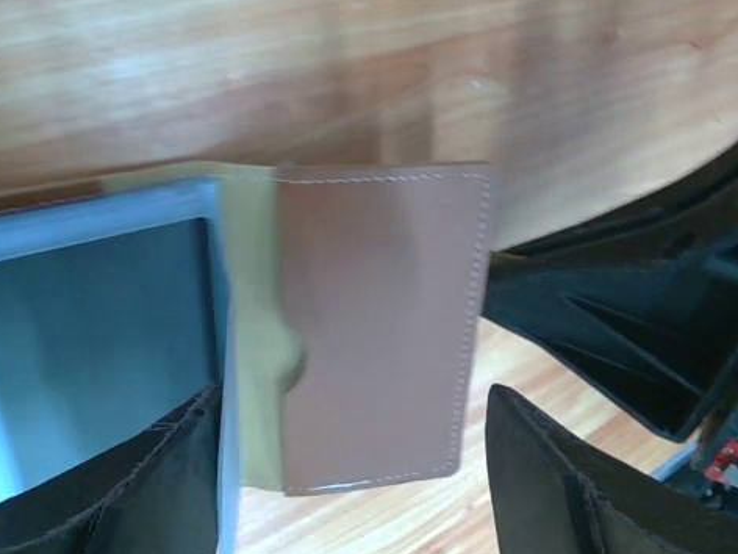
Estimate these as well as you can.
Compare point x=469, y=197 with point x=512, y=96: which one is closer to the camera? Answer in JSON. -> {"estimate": "point x=469, y=197"}
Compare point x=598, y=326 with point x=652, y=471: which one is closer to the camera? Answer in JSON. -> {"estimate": "point x=598, y=326"}
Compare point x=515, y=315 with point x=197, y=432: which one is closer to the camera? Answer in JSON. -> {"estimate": "point x=197, y=432"}
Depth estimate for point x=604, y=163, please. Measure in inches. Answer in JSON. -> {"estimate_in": 10.4}
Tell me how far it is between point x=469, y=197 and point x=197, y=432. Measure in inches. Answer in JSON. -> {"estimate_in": 3.8}
